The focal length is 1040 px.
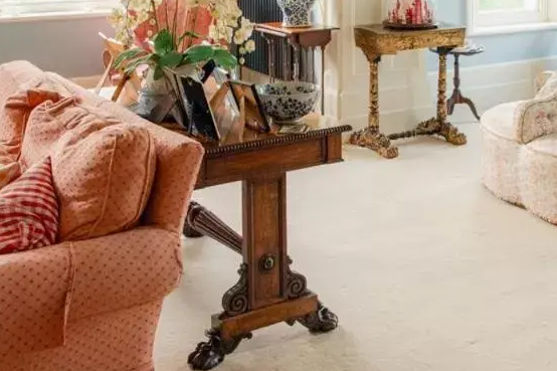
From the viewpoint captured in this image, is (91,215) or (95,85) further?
(95,85)

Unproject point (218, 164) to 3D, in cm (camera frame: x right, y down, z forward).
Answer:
(-20, -7, 347)

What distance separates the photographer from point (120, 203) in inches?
114

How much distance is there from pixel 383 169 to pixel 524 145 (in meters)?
1.29

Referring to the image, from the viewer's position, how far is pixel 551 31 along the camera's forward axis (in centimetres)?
860

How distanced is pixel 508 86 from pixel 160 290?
19.6ft

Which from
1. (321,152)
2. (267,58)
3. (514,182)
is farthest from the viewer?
(267,58)

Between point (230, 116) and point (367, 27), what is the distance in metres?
3.55

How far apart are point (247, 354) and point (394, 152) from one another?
133 inches

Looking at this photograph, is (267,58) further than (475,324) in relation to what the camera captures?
Yes

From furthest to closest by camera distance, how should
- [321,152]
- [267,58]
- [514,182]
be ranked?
[267,58]
[514,182]
[321,152]

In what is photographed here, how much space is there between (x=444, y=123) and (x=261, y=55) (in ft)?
4.93

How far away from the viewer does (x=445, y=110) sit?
735 cm

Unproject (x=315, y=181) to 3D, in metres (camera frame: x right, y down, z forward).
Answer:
(0.22, -0.02, 6.25)

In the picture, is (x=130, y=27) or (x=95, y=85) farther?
(x=95, y=85)

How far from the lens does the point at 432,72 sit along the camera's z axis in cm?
789

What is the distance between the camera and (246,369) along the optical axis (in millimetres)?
3569

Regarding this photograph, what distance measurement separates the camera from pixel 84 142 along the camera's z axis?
116 inches

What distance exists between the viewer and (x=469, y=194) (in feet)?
19.1

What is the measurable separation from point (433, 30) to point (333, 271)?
2.82 metres

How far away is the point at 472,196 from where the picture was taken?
228 inches

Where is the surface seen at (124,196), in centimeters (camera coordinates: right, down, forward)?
(-42, 3, 290)

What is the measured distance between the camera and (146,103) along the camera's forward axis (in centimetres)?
369
